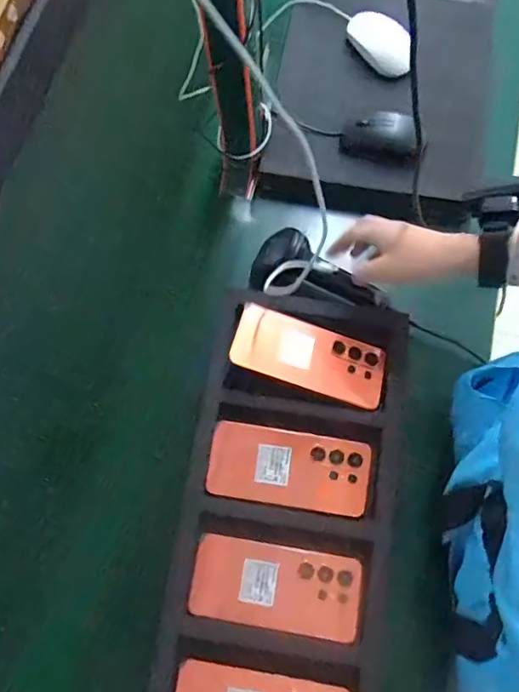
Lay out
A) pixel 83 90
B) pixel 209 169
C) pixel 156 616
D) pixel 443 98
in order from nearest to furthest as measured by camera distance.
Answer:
pixel 156 616
pixel 83 90
pixel 209 169
pixel 443 98

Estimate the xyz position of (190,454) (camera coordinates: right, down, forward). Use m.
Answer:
(-0.074, 0.116, 0.540)

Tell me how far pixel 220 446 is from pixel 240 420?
1.39 inches

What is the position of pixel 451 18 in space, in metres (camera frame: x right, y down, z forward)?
(0.285, -0.487, 0.749)

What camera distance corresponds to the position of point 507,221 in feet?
1.486

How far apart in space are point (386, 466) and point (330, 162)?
39.0 cm

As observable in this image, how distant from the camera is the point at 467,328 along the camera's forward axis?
0.605m

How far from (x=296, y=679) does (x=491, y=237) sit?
45.3 cm

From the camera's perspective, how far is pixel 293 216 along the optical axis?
2.318ft

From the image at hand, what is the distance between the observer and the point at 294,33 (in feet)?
2.459

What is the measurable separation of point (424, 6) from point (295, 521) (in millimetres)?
749

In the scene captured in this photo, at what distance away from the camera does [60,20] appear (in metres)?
0.498

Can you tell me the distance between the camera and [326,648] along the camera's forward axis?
49.2cm

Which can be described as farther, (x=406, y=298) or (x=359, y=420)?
(x=406, y=298)

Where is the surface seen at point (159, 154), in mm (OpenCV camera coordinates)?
(-125, -239, 630)

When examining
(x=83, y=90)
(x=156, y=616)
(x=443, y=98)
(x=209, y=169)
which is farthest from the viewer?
(x=443, y=98)

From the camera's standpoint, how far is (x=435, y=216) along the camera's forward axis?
2.163 ft

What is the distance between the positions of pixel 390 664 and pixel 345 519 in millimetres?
136

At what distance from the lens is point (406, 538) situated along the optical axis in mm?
518

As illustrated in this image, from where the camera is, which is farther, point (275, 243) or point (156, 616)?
point (275, 243)

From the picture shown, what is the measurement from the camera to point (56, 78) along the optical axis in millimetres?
535

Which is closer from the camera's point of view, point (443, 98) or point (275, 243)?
point (275, 243)

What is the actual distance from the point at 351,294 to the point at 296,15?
17.05 inches
